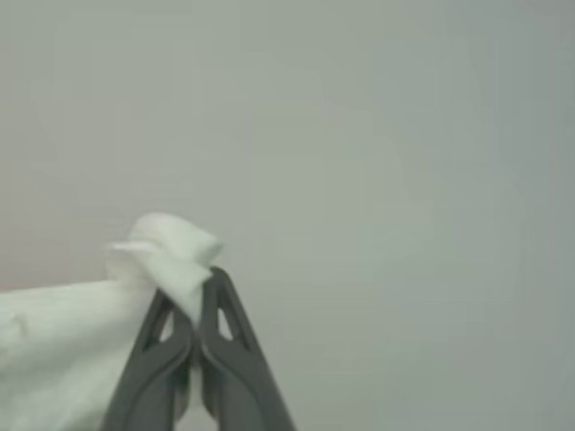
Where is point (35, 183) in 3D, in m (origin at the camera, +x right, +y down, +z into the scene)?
(-0.184, -0.026, 0.312)

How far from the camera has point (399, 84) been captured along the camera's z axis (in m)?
0.357

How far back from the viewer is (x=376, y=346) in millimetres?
372

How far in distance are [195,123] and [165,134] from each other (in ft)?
0.076

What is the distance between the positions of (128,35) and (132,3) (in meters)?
0.021

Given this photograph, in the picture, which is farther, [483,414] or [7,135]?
[483,414]

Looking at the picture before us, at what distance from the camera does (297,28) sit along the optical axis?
340mm

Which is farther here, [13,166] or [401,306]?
[401,306]

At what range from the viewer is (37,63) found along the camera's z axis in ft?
1.005

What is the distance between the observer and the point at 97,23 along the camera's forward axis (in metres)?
0.312

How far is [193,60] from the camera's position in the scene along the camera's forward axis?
0.328m

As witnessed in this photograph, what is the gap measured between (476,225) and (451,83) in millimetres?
105

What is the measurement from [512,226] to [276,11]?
23.3 cm

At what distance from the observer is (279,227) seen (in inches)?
13.69

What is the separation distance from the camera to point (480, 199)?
0.374 metres

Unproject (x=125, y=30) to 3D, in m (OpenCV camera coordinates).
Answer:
(-0.114, -0.131, 0.317)

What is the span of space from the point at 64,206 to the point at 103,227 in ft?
0.108

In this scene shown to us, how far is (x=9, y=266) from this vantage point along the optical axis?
0.309 m

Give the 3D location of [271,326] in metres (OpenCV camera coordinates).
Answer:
(-0.012, 0.085, 0.354)

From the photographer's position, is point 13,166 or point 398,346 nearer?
point 13,166

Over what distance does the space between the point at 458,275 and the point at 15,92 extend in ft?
1.162
